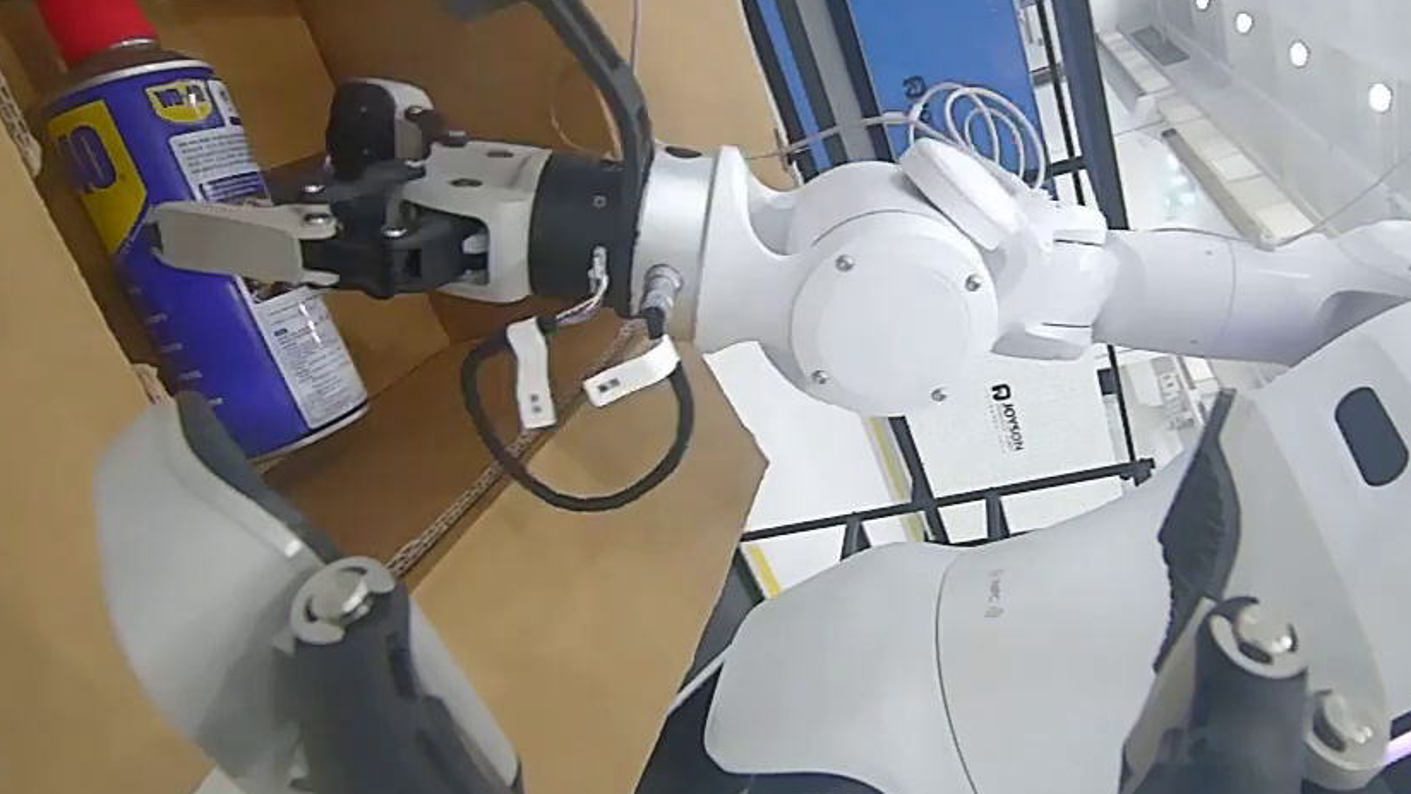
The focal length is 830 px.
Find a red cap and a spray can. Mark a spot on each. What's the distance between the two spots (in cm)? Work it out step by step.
Red cap: pixel (95, 12), depth ≈ 29.2 cm
Spray can: pixel (148, 126), depth ≈ 29.2 cm
Offset in the image plane ≈ 5.1 cm
Depth offset = 29.2 - 29.2 = 0.0 cm
Straight-line distance = √(offset in the image plane² + depth offset²) = √(5.1² + 0.0²) = 5.1 cm
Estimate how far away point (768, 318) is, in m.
0.296
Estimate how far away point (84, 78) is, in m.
0.284
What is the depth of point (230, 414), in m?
0.316
